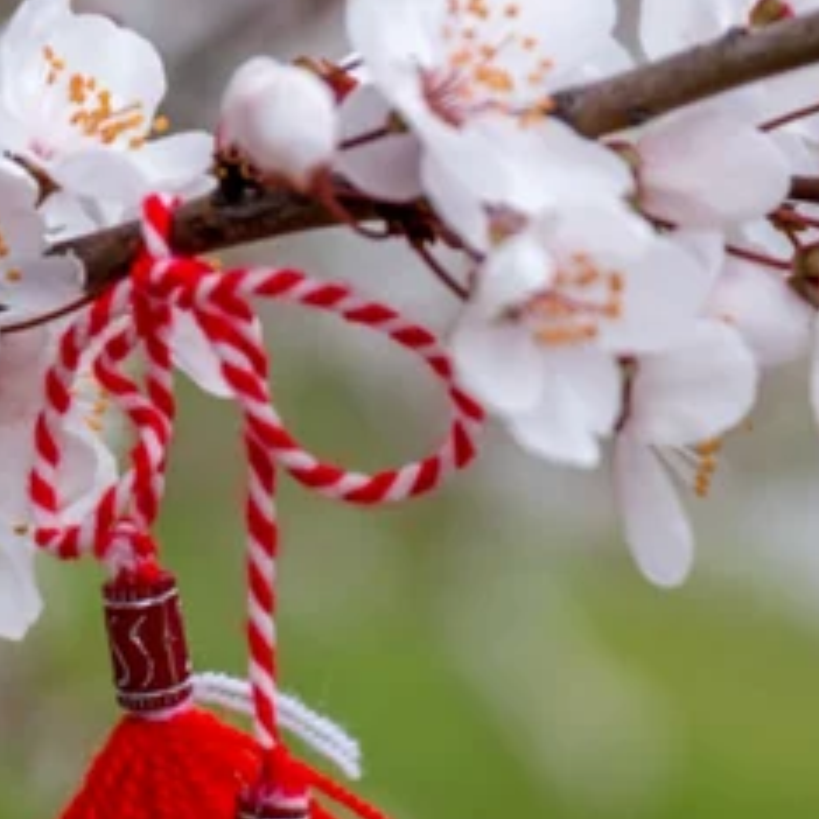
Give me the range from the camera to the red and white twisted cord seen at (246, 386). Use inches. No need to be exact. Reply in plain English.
The range from the camera to the red and white twisted cord seen at (246, 386) is 11 inches.
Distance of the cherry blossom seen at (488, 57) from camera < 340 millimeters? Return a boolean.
True
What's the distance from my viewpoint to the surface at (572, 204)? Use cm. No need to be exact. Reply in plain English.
The surface at (572, 204) is at a depth of 26 centimeters.
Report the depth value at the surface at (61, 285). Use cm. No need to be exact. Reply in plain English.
Along the camera's viewing axis, the surface at (61, 285) is 28 centimeters out.
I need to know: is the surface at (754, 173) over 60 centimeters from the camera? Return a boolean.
False
